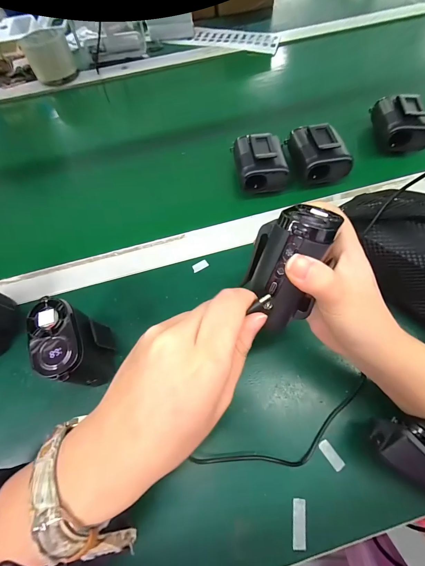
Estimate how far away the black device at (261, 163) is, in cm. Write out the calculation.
Edges: (261, 133), (261, 193)
Physical span ≈ 8.3 cm
Apparent span = 193 - 133 = 60 px
Focal length ≈ 270 px
Distance = focal length · physical span / apparent span = 270 · 8.3 / 60 = 37.4 cm
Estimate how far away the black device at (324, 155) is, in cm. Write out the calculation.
Edges: (290, 156), (352, 156)
Physical span ≈ 8.7 cm
Apparent span = 352 - 290 = 62 px
Distance = focal length · physical span / apparent span = 270 · 8.7 / 62 = 37.9 cm
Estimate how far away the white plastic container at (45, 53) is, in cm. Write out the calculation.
Edges: (38, 29), (59, 85)
Physical span ≈ 11.7 cm
Apparent span = √((59 - 38)² + (85 - 29)²) = 60 px
Distance = focal length · physical span / apparent span = 270 · 11.7 / 60 = 52.6 cm
